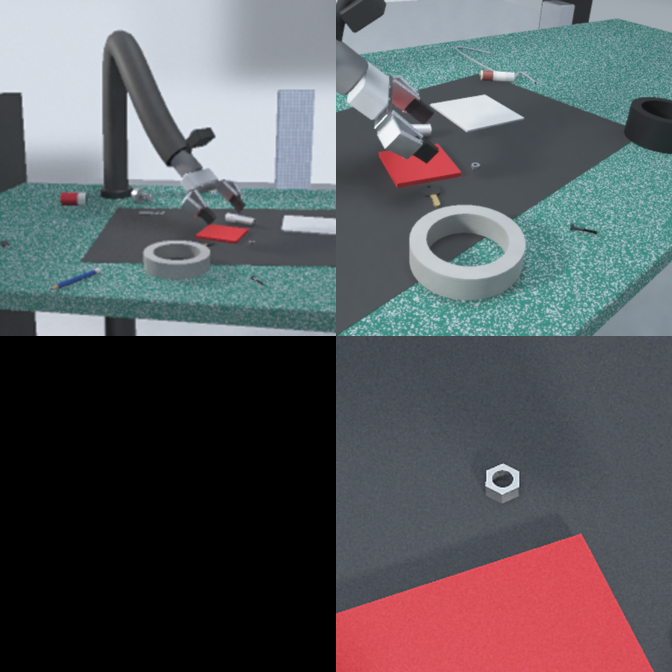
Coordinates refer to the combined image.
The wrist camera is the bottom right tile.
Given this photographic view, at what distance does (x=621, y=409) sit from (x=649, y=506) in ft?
0.123

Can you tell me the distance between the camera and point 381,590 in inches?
7.52

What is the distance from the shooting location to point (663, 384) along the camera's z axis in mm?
234

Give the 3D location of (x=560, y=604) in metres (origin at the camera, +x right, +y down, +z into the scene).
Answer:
(0.015, 0.026, 0.183)

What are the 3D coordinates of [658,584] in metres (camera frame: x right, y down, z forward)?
(0.042, 0.022, 0.193)

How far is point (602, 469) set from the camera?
0.214 metres

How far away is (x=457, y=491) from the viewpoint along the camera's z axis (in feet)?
0.686

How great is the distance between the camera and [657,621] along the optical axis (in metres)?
0.187

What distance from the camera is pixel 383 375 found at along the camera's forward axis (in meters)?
0.235

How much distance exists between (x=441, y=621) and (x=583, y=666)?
3.7 cm

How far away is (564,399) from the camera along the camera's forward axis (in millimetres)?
230

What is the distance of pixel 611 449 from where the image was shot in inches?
8.61
